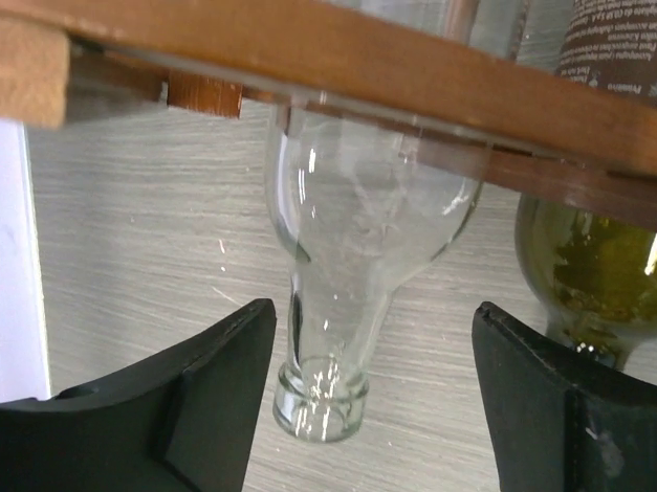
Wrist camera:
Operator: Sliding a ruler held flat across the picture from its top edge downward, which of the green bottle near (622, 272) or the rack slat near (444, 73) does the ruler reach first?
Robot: The rack slat
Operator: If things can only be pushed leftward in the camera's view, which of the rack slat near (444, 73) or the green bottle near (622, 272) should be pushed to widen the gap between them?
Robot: The rack slat
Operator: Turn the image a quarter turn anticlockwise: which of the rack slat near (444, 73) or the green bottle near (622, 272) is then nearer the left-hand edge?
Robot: The rack slat
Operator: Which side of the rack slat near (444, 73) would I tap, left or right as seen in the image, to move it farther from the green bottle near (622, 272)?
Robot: Right
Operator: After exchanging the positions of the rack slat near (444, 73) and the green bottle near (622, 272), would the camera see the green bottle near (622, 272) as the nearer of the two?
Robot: Yes
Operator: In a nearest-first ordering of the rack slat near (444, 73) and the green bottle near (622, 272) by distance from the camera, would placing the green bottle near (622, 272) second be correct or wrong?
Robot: Correct
